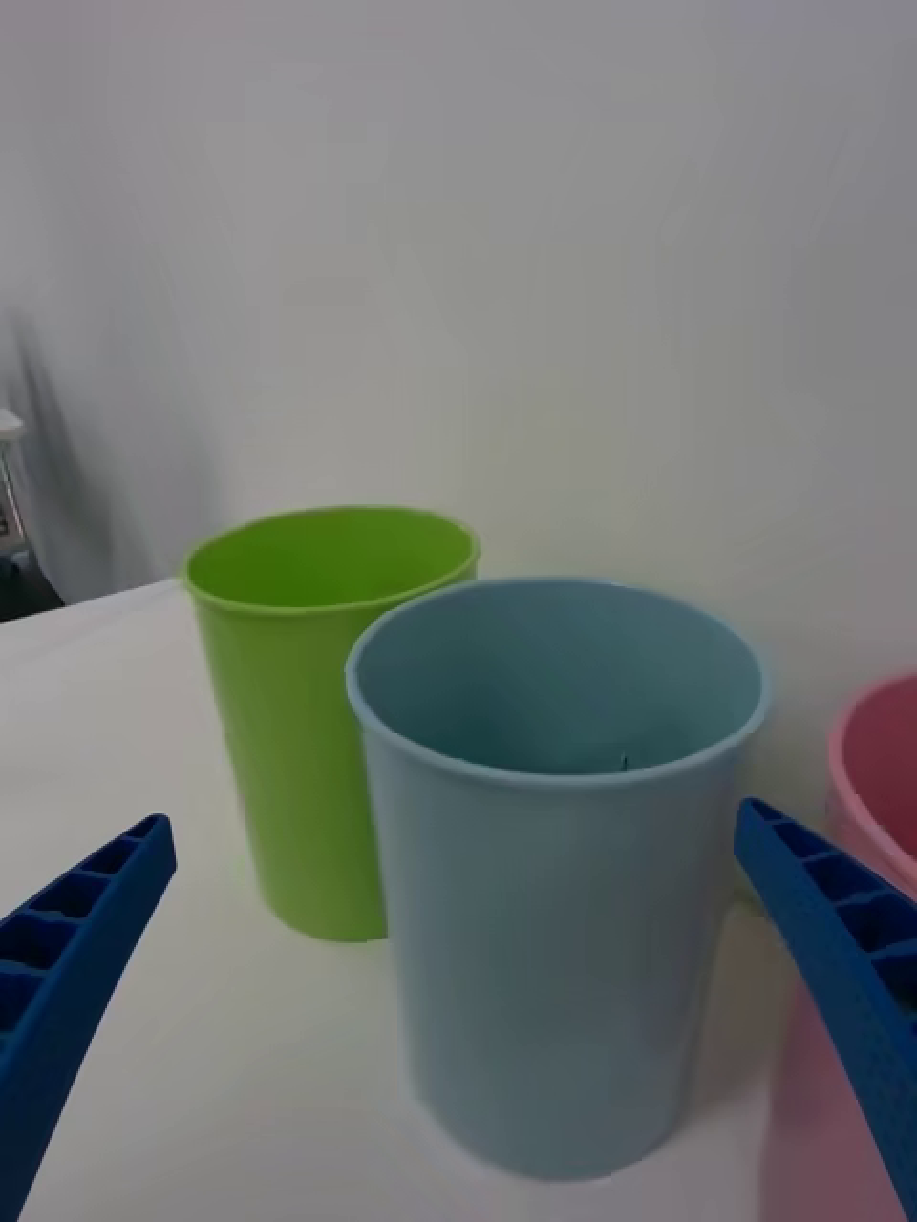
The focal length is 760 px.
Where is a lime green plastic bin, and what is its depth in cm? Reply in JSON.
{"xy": [325, 707], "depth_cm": 37.0}
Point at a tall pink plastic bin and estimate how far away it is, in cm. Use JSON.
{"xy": [818, 1108], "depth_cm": 25.0}
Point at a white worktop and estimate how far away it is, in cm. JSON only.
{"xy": [191, 1070], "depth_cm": 37.8}
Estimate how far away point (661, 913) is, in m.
0.261
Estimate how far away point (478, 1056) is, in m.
0.307
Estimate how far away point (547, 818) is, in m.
0.234
